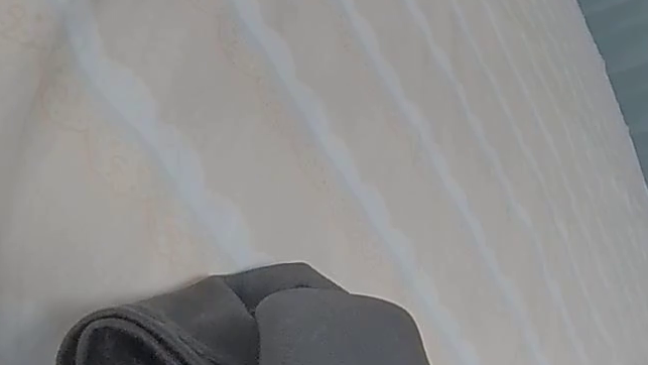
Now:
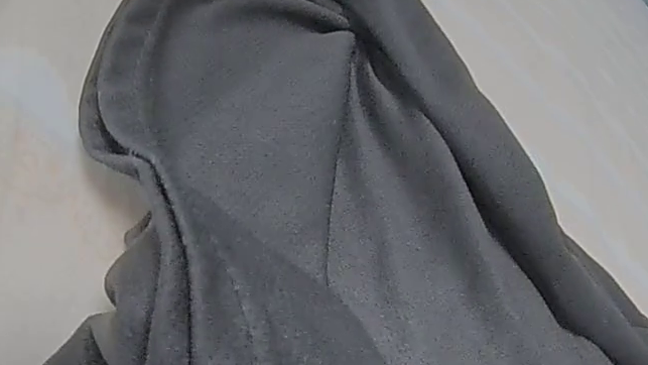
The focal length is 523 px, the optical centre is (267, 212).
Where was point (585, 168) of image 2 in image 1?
[511, 352]
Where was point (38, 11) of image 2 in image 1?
[41, 247]
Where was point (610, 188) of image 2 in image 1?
out of view
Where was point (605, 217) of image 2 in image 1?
out of view
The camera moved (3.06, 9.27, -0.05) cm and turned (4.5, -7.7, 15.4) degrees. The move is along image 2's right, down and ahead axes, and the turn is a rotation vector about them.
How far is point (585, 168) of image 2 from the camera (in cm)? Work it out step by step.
Match in image 1: (511, 352)
Lens distortion: too large to triangulate
Depth by eye ≈ 29.4 cm
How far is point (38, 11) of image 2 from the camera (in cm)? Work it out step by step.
Match in image 1: (41, 247)
Lens distortion: too large to triangulate
Depth by eye ≈ 14.1 cm
